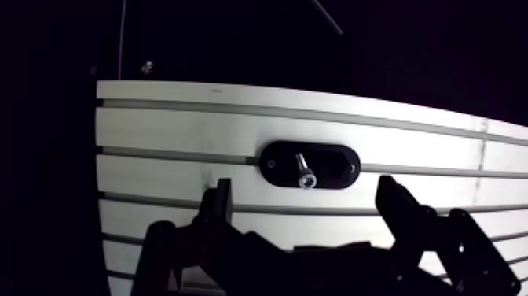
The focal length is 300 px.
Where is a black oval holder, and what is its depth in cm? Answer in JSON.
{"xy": [332, 160], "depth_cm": 29.3}
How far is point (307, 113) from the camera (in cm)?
30.0
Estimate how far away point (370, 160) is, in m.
0.305
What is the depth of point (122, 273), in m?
0.319
